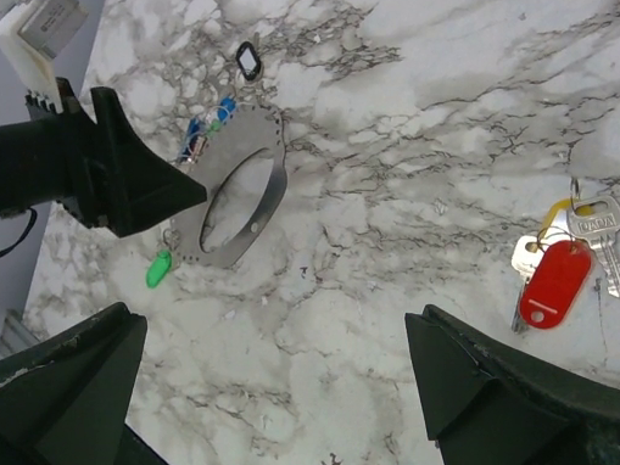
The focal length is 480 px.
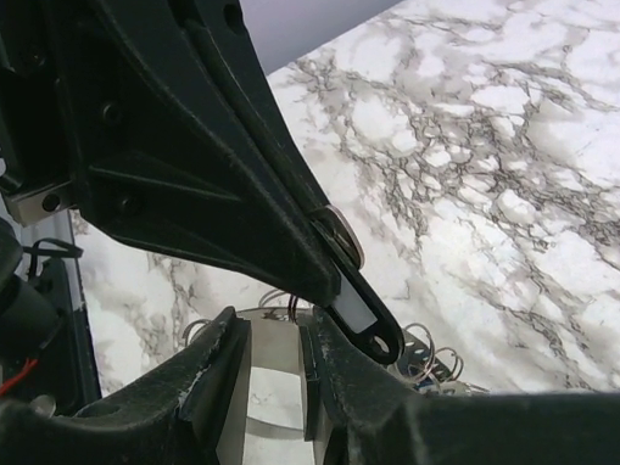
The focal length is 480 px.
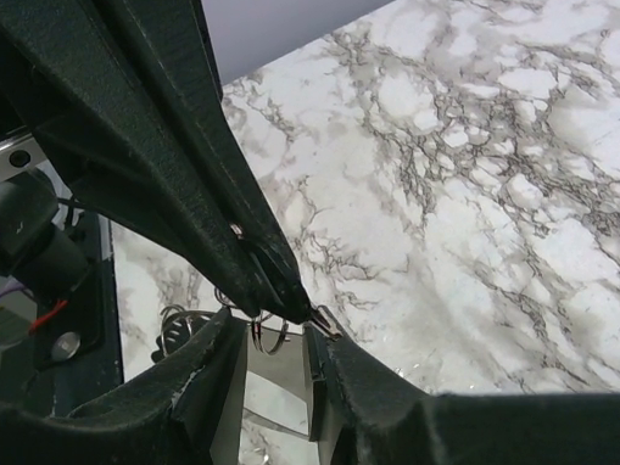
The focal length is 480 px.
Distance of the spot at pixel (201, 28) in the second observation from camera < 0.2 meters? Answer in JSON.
{"result": true}

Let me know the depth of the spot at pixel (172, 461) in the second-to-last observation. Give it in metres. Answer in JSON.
{"result_m": 0.072}

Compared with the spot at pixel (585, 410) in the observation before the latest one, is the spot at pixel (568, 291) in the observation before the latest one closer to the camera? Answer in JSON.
{"result": false}

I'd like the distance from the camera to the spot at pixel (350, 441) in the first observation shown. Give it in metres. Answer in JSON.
{"result_m": 0.311}

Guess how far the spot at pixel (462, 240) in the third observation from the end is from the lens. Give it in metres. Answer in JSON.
{"result_m": 0.291}

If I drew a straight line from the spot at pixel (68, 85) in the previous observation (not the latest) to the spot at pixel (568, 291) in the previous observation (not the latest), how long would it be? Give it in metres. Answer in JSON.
{"result_m": 0.325}

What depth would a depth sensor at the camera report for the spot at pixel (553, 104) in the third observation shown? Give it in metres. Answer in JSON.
{"result_m": 0.447}

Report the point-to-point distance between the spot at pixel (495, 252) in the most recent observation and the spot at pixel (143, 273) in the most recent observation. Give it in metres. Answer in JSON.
{"result_m": 0.323}

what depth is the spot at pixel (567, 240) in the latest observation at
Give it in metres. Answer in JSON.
{"result_m": 0.354}

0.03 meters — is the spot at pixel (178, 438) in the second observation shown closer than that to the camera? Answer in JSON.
{"result": false}

